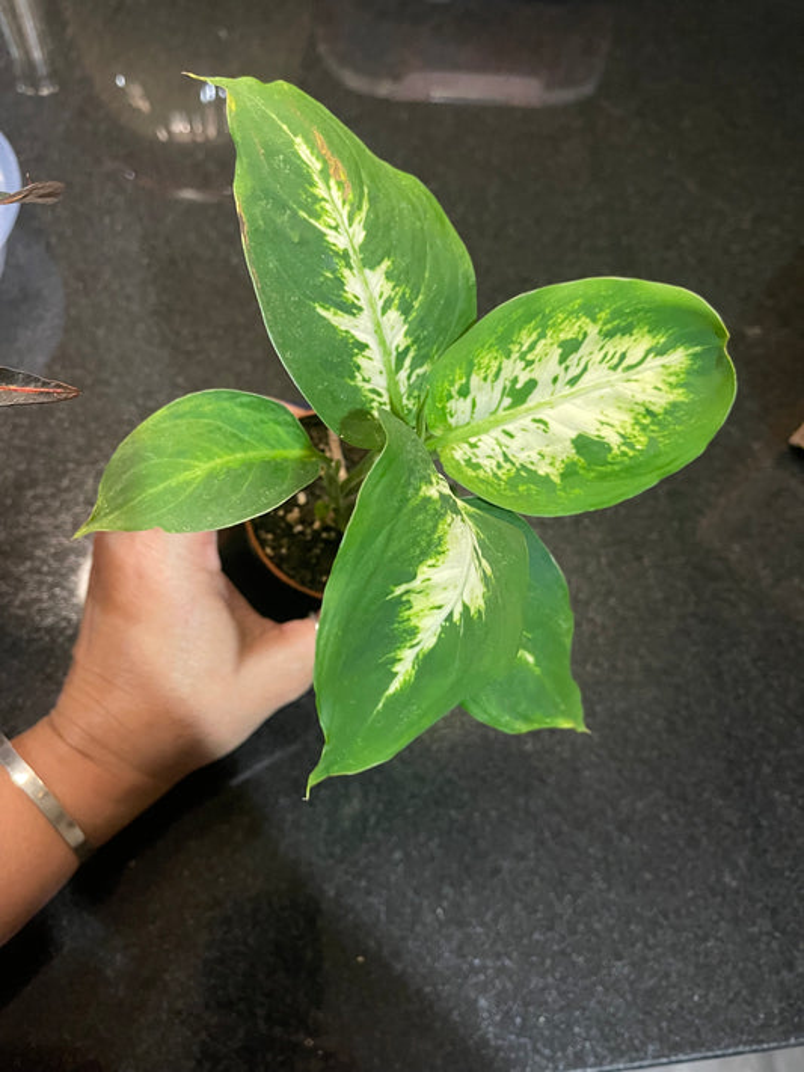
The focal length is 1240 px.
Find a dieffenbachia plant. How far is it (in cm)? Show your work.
Pixel: (418, 410)
Edge pixels: (285, 85), (533, 724)
Span in pixels = √((533 − 285)² + (724 − 85)²) = 685 px
True span ≈ 22.5 cm
Distance = focal length × true span / span in pixels = 1240 × 22.5 / 685 = 40.7 cm
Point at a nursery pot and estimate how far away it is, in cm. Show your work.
Pixel: (287, 545)
Edge pixels: (264, 614), (326, 428)
Span in pixels = √((326 − 264)² + (614 − 428)²) = 196 px
True span ≈ 8.4 cm
Distance = focal length × true span / span in pixels = 1240 × 8.4 / 196 = 53.1 cm
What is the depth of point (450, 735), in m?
0.574
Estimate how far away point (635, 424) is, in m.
0.409
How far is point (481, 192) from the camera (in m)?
0.701
